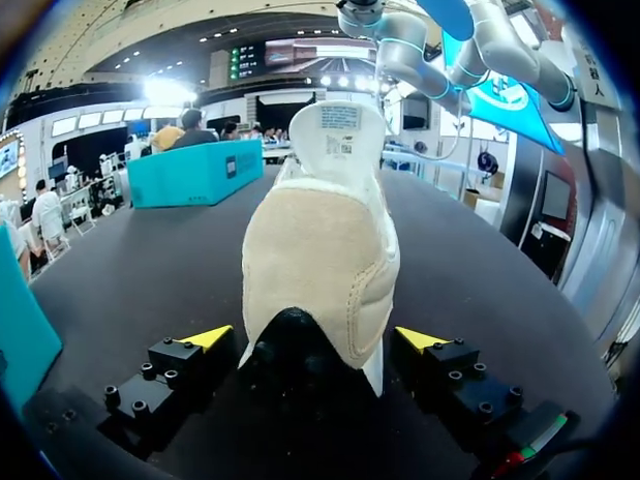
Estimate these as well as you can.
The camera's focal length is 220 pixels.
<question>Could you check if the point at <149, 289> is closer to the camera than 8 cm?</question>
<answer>no</answer>
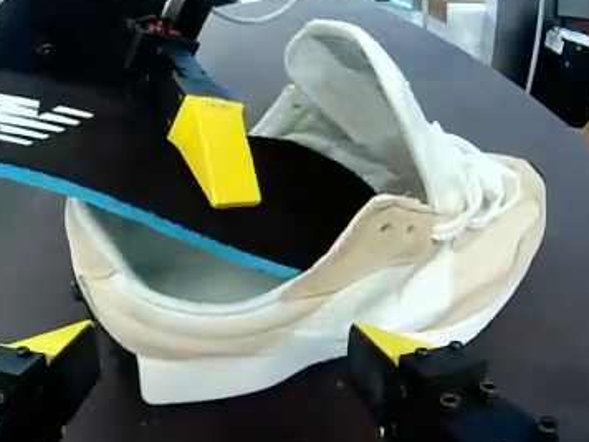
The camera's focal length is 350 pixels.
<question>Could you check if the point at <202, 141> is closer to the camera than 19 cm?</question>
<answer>yes</answer>
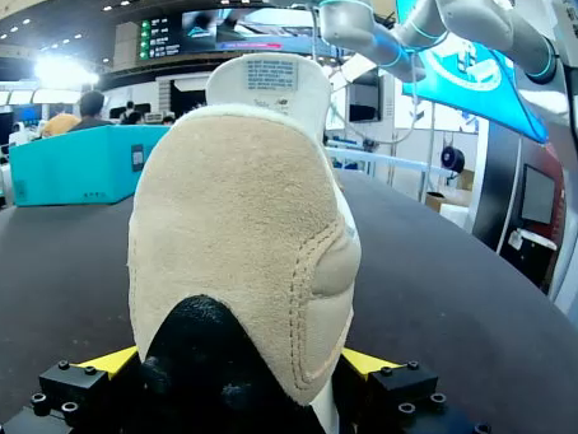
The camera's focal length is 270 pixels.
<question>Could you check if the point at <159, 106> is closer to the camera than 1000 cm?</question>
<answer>yes</answer>
